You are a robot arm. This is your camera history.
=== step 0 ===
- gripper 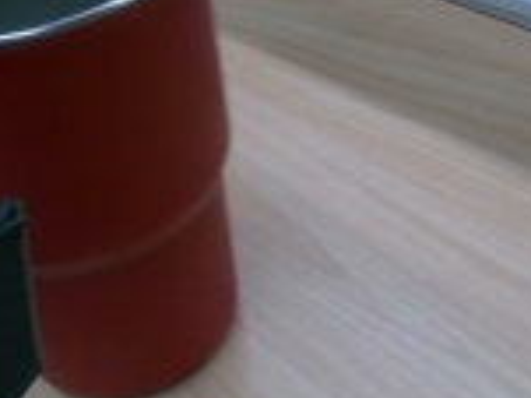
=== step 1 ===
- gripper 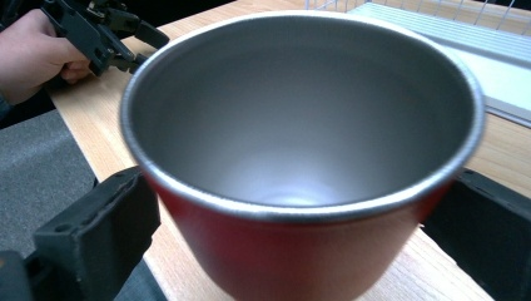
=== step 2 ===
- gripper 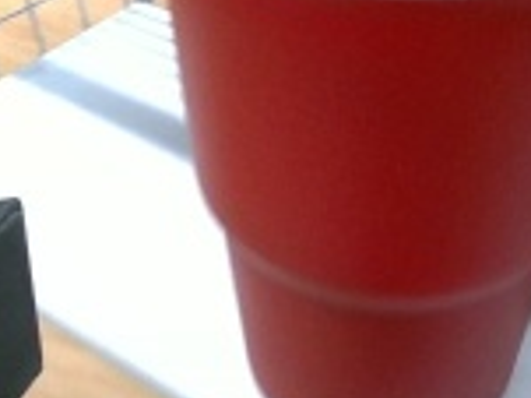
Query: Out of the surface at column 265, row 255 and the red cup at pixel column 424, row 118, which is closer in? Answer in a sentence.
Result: Measured from the camera, the closer of the surface at column 265, row 255 and the red cup at pixel column 424, row 118 is the red cup at pixel column 424, row 118.
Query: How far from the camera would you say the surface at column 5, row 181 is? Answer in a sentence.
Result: The surface at column 5, row 181 appears at a camera distance of 277 millimeters.
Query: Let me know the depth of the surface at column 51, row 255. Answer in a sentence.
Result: The distance between the lens and the surface at column 51, row 255 is 248 millimeters.
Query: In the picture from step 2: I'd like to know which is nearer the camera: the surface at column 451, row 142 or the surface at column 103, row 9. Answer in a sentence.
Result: In the depth comparison of the surface at column 451, row 142 and the surface at column 103, row 9, the closer one is the surface at column 451, row 142.
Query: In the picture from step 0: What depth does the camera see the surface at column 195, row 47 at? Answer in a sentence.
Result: The estimated depth of the surface at column 195, row 47 from the camera is 175 millimeters.
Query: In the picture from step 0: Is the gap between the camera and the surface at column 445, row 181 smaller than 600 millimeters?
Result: Yep.
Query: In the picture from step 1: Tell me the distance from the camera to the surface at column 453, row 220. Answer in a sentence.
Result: The z-distance from the camera to the surface at column 453, row 220 is 76 millimeters.
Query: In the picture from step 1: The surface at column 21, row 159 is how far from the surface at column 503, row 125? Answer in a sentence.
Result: The segment joining the surface at column 503, row 125 and the surface at column 21, row 159 has a length of 1520 millimeters.
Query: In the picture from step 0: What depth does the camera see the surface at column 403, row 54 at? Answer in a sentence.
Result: In camera coordinates, the surface at column 403, row 54 has a depth of 362 millimeters.
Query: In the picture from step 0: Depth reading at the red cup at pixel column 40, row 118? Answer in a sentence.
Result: The camera is separated from the red cup at pixel column 40, row 118 by 157 millimeters.
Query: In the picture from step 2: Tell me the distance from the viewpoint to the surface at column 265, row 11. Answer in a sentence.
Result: The surface at column 265, row 11 sits 104 millimeters from the camera.
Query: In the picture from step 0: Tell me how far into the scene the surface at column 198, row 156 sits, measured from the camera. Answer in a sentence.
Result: From where the picture was taken, the surface at column 198, row 156 is about 190 millimeters away.
